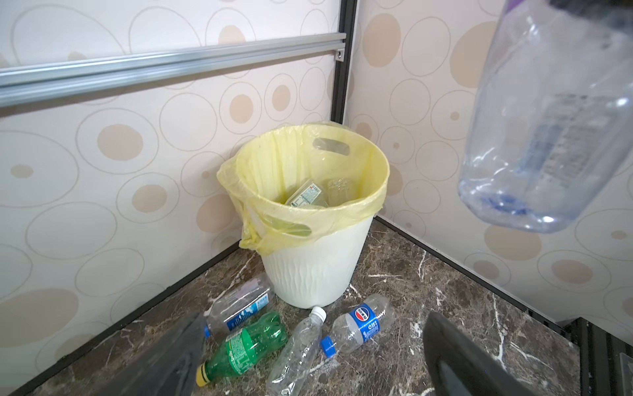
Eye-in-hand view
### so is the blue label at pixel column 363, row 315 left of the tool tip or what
No.

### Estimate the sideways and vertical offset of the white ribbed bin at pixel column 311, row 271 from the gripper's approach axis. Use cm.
0.2 centimetres left / 19.4 centimetres down.

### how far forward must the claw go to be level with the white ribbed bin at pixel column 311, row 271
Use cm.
About 23.2 centimetres.

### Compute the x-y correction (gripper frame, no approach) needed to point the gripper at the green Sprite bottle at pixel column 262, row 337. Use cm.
8.9 centimetres left / 29.8 centimetres down.

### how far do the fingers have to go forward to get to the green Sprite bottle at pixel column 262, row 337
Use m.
About 0.190 metres.

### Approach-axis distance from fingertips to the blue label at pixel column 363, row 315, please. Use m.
About 0.229 metres.

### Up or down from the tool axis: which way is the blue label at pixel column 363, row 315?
Down.

